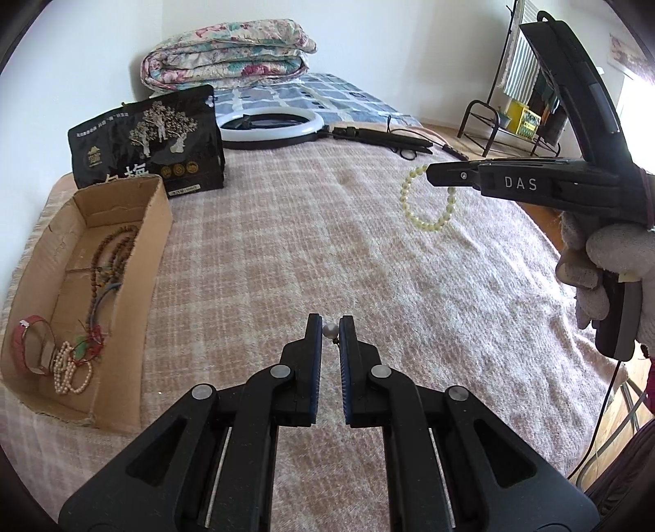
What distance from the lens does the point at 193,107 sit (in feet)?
0.773

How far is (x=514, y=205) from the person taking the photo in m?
0.400

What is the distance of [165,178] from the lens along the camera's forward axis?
27.5 centimetres

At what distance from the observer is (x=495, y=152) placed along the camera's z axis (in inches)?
64.77

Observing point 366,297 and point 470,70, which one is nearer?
point 366,297

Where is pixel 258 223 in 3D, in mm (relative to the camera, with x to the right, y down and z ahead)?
(-81, -40, 281)

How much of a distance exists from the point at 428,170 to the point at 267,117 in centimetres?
51.5

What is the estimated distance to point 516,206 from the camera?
39.9 centimetres

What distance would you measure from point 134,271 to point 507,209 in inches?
21.83

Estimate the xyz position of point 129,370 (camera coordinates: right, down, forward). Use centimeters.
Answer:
(-14.9, 8.4, 13.2)

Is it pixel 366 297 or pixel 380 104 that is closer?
pixel 366 297

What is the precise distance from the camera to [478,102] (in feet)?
4.547

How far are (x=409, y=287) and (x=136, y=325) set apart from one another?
0.842 ft

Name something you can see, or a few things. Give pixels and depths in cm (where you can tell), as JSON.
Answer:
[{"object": "folded floral quilt", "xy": [229, 49]}, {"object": "bracelet", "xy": [428, 205]}, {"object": "red watch", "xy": [29, 344]}, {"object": "pink checked blanket", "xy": [328, 246], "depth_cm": 27.3}, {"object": "ring light", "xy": [270, 127]}, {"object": "cardboard box", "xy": [156, 229], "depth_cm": 21.2}]

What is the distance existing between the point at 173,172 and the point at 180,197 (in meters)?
0.041

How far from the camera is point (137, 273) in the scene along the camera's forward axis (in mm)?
166

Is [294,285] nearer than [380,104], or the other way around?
[294,285]

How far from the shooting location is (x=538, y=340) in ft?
0.695
